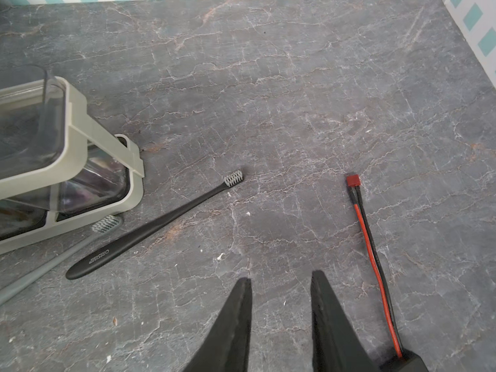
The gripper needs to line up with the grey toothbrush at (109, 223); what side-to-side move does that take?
From here, 17.8 cm left.
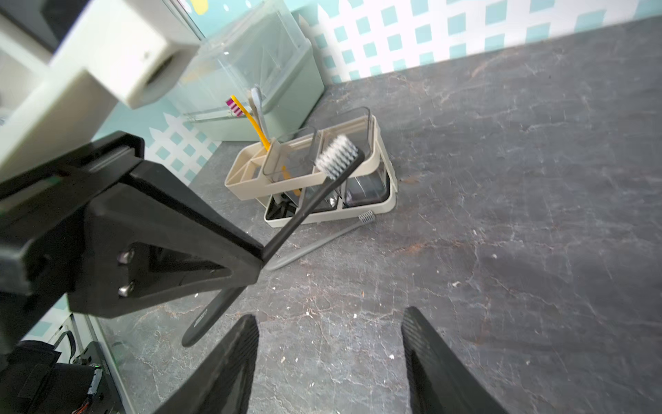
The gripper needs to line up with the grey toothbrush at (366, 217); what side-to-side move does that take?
From here, 5.6 cm right.
